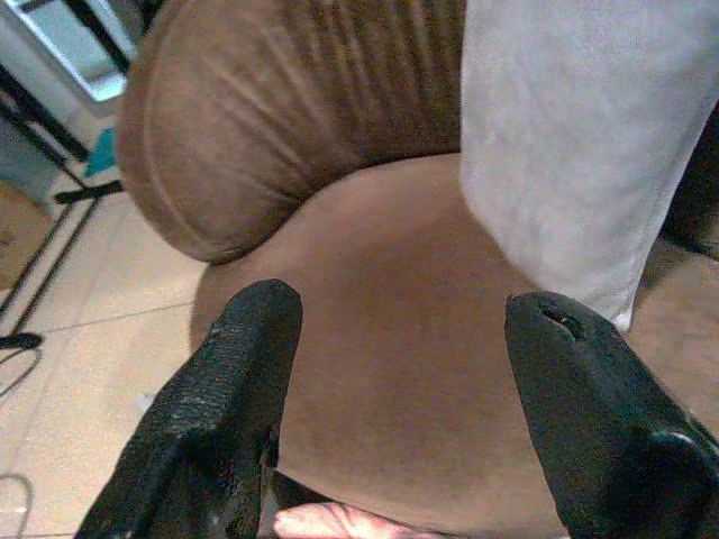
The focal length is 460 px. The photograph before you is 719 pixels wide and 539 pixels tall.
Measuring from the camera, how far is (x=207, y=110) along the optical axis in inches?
24.86

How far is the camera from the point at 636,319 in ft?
1.46

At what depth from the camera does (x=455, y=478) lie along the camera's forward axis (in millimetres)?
425

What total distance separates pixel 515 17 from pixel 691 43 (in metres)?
0.13

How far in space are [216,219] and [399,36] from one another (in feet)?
1.18

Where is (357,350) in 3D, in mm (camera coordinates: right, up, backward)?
(-5, -94, -528)

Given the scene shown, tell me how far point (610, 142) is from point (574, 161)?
3.3 centimetres

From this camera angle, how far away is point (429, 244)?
58.8cm

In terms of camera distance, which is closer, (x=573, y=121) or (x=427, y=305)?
(x=573, y=121)

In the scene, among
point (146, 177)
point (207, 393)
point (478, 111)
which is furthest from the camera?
point (146, 177)

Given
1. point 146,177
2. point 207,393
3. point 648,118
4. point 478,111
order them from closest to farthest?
point 207,393
point 648,118
point 478,111
point 146,177

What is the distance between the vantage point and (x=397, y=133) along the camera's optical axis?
71.7cm

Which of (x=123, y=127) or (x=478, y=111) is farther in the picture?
(x=123, y=127)

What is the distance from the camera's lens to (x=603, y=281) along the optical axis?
0.42 metres

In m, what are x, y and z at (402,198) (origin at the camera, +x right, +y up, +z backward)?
(0.059, 0.104, -0.671)

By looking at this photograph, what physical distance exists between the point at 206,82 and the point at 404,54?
0.909ft

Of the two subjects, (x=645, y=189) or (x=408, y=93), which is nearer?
(x=645, y=189)

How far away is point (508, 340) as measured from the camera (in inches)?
4.06

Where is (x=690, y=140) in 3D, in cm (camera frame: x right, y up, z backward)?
(23.5, 9.2, -32.7)

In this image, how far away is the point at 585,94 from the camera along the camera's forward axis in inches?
12.76

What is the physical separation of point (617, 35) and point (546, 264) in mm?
217

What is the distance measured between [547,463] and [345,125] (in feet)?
2.24

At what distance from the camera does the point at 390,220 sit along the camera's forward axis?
649mm
